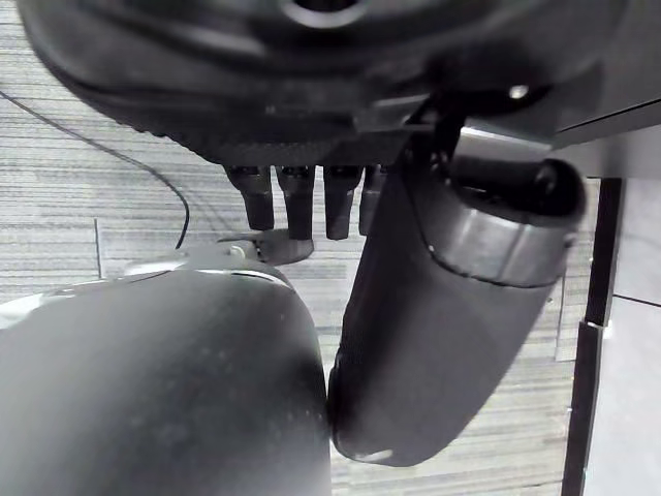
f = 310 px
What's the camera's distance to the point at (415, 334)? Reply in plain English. Measured from the camera, the point at (415, 334) is 6.8cm away.
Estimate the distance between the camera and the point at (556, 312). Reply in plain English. The estimated depth of the point at (556, 312) from the camera is 76.6cm.
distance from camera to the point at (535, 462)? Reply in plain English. From the viewpoint of this photo, the point at (535, 462) is 82.0cm away.
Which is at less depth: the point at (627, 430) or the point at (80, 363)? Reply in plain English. Between the point at (627, 430) and the point at (80, 363), the one closer to the camera is the point at (80, 363).
